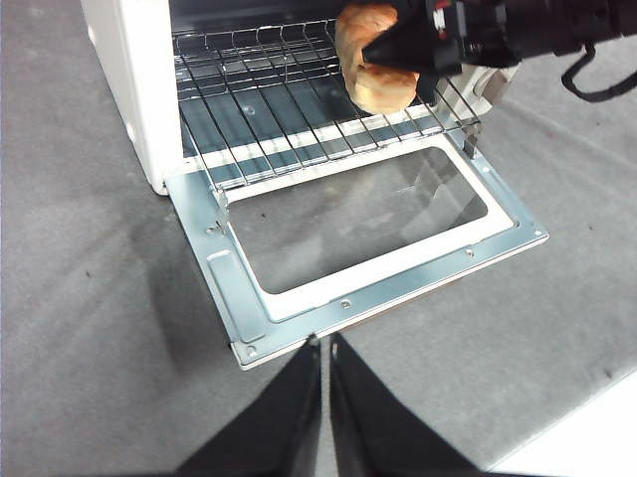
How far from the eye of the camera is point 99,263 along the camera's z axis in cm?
35.0

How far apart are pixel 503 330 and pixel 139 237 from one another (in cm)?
31.7

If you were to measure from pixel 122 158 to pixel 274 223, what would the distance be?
14.8 cm

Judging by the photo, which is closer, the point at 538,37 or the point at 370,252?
the point at 538,37

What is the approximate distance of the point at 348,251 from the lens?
401 mm

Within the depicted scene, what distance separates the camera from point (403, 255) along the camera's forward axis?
1.185 feet

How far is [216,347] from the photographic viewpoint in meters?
0.334

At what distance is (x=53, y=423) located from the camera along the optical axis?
287 millimetres

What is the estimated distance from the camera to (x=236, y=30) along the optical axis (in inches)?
17.86

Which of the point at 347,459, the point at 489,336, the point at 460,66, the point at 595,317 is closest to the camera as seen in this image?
the point at 347,459

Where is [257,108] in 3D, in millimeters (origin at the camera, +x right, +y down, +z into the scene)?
(-69, -131, 453)

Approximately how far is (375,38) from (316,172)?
0.122 m

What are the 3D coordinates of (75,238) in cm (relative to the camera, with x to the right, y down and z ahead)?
(-19.7, -0.1, 35.7)

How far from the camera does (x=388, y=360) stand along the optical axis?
0.357m

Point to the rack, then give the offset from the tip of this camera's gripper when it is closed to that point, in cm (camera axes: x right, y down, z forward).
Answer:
(260, 99), offset (-6.8, -17.1, 33.7)

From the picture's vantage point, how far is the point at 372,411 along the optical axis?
80 mm

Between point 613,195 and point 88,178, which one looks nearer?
point 88,178

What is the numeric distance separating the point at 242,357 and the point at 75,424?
0.114 meters

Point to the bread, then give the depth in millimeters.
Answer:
(385, 90), 364 millimeters
